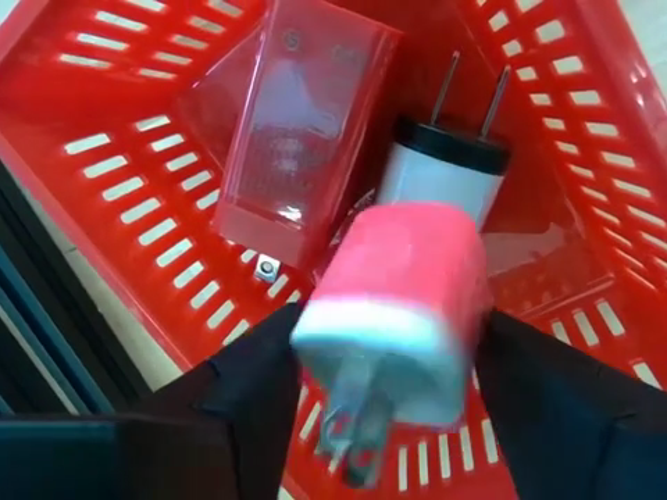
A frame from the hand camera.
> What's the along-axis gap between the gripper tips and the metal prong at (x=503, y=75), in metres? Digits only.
0.028
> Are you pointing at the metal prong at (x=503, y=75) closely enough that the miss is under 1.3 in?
no
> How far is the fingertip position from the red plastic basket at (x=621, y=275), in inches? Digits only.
2.9
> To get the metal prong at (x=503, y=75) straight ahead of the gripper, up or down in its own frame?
up
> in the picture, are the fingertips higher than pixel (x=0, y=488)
yes
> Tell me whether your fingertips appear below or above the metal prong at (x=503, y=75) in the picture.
below
